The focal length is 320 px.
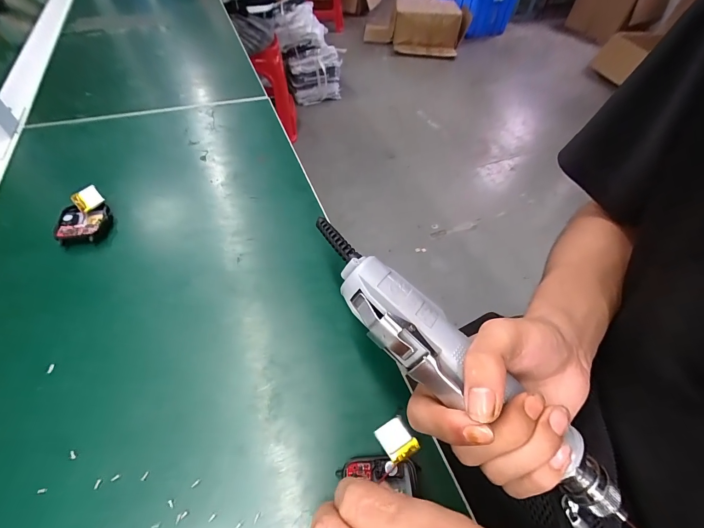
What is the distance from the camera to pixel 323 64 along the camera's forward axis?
7.212ft

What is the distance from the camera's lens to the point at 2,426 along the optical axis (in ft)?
0.63

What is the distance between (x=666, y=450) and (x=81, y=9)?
58.30 inches

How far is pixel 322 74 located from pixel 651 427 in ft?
8.03

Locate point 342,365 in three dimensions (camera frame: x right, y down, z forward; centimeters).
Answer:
(-0.7, 7.4, 23.1)

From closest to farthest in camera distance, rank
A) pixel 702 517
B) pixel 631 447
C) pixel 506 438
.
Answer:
1. pixel 506 438
2. pixel 702 517
3. pixel 631 447

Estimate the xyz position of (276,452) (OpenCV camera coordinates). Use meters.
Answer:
(-0.046, 0.115, 0.193)

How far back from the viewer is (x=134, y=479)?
18.0cm

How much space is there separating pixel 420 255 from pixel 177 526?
1180mm

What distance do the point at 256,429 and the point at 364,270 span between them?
0.12 meters

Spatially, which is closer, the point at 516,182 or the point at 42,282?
the point at 42,282

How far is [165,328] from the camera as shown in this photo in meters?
0.24

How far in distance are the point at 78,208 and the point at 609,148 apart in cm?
48.1

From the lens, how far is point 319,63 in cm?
217.3

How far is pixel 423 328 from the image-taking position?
0.18 m

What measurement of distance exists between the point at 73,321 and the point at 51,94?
1.288 ft

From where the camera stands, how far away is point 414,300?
0.613 ft

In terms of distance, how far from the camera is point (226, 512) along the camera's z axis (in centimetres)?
17.5

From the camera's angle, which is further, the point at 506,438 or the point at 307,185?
the point at 307,185

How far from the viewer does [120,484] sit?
0.18 m

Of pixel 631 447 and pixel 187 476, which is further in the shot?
pixel 631 447

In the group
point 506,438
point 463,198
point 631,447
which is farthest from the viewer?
point 463,198

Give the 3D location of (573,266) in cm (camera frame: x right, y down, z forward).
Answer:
(19.9, 0.3, 28.5)
